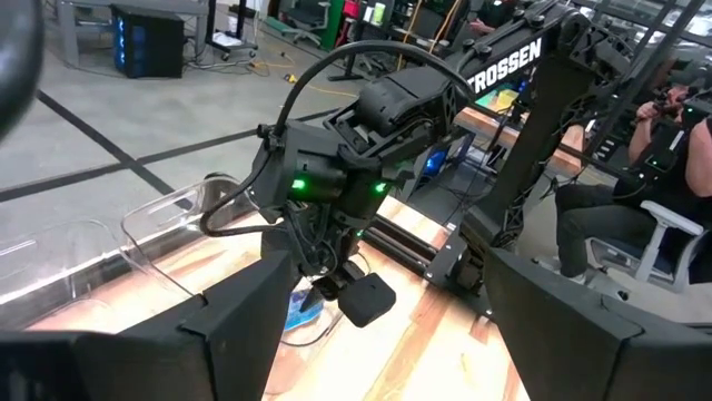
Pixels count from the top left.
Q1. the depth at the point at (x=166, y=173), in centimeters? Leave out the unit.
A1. 217.1

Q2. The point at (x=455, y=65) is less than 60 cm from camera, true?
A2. Yes.

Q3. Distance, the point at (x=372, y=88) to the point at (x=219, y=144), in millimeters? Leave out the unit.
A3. 2571

